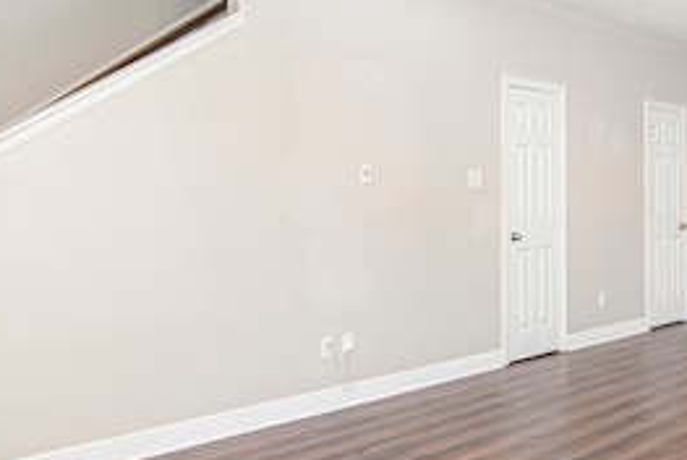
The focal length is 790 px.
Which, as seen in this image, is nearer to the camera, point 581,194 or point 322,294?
point 322,294

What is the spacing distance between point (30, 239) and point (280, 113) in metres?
1.37

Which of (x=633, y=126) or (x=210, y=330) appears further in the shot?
(x=633, y=126)

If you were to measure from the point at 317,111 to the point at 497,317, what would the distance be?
2.01 m

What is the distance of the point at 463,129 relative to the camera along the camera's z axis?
5282 mm

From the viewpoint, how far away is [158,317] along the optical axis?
416 centimetres

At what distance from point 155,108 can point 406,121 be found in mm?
1558

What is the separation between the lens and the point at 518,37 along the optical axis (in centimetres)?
562

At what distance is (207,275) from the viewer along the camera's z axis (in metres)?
4.30

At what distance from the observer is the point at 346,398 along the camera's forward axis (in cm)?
479

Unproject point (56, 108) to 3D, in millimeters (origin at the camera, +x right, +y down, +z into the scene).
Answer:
(-1233, -549, 3859)

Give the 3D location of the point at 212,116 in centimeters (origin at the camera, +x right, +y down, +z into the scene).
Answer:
(-63, -59, 427)

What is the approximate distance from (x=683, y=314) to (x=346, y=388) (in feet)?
12.8

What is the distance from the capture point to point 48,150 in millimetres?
3865

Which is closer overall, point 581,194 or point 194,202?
point 194,202

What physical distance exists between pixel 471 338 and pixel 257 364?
161 cm

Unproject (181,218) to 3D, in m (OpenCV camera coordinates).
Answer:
(-0.77, -0.07, 4.21)

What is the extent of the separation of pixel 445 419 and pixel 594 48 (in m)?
3.41

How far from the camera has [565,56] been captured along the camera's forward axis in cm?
593

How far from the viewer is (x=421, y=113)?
5.07 metres

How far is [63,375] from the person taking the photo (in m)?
3.92
